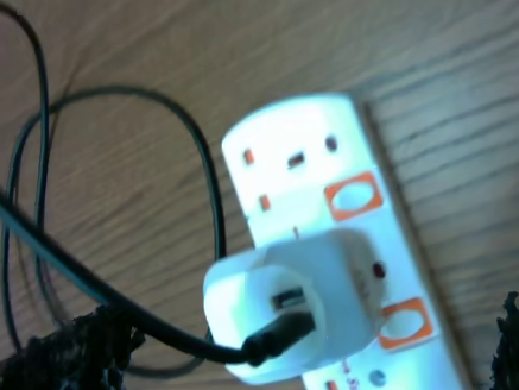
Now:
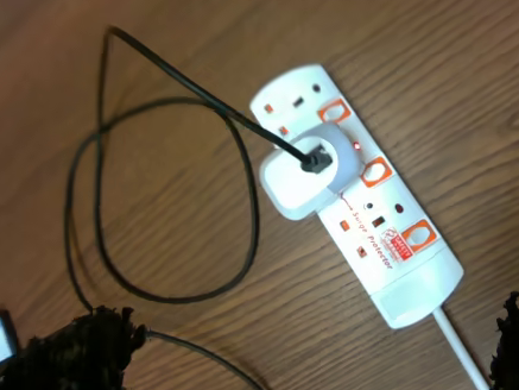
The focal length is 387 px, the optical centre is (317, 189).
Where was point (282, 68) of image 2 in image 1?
[289, 79]
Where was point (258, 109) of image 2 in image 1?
[233, 154]
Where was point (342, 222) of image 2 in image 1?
[329, 383]
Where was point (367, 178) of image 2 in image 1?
[387, 335]
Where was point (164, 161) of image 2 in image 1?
[117, 175]
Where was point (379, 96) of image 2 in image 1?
[447, 171]
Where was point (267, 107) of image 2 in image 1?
[247, 155]
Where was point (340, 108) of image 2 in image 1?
[365, 190]
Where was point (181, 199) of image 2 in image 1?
[131, 234]
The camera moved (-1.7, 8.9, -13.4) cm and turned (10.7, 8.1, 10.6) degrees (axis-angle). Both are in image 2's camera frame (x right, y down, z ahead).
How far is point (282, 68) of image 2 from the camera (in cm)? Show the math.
Same point in image 1: (289, 79)
Lens distortion: small
Without the rotation = (289, 79) rotated by (-10.7, -8.1, -10.6) degrees = (222, 164)
Shift in y = 164 - 68 = 96 px
Pixels from centre = 164 - 189 = -25 px
Depth = (focal length * move down - pixels from centre * move ahead) / shift = (387 * 8.9 - (-25) * (-13.4)) / 96 = (3444.3 - 335) / 96 = 3109.3 / 96 = 32.4 cm
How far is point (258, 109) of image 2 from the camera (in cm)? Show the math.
Same point in image 1: (233, 154)
Lens distortion: small
Without the rotation = (233, 154) rotated by (-10.7, -8.1, -10.6) degrees = (175, 248)
Shift in y = 248 - 109 = 139 px
Pixels from centre = 248 - 189 = 59 px
Depth = (focal length * move down - pixels from centre * move ahead) / shift = (387 * 8.9 - 59 * (-13.4)) / 139 = (3444.3 - (-790.6)) / 139 = 4234.9 / 139 = 30.5 cm
